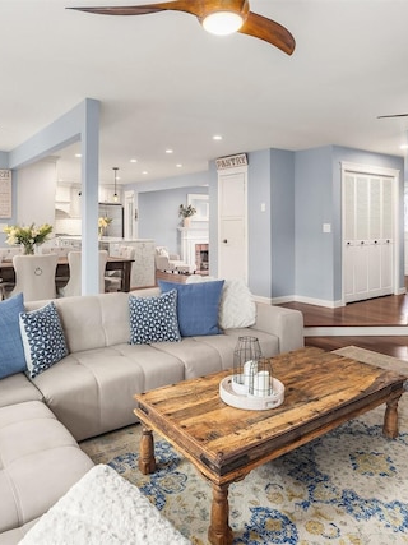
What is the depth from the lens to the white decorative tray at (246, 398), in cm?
194.2
